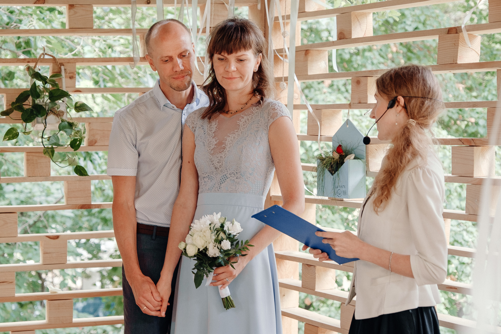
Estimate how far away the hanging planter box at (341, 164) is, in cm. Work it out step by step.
Edge pixels: (347, 119), (348, 198)
True span: about 29.3 cm
Span in the image = sqrt((348 - 347)^2 + (198 - 119)^2) = 79 px
Focal length: about 860 px
Distance from the camera = focal length * true span / span in the image = 860 * 29.3 / 79 = 319.0 cm
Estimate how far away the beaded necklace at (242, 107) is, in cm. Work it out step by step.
Edge pixels: (224, 112), (256, 94)
True span: about 12.3 cm
Span in the image = sqrt((256 - 224)^2 + (112 - 94)^2) = 37 px
Distance from the camera = focal length * true span / span in the image = 860 * 12.3 / 37 = 285.9 cm
